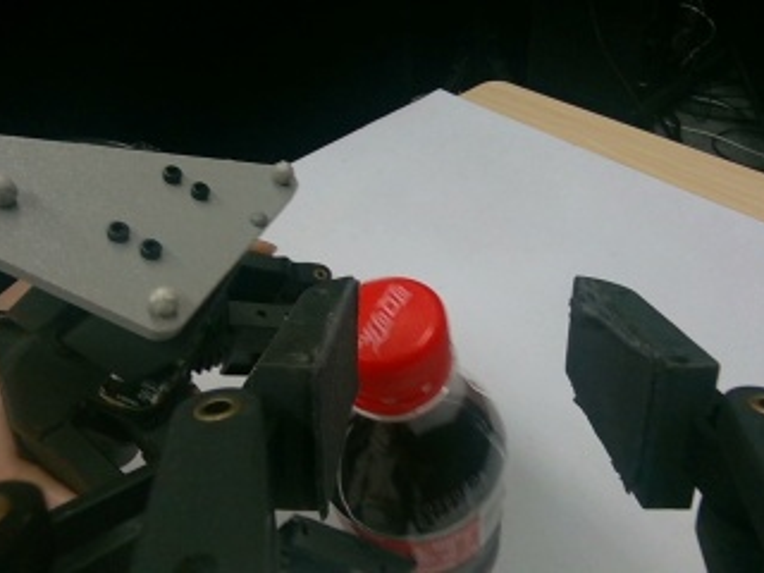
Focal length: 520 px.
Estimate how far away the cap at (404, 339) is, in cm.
13.3
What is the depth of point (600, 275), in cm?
38.8
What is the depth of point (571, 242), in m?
0.416
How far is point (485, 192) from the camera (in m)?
0.475
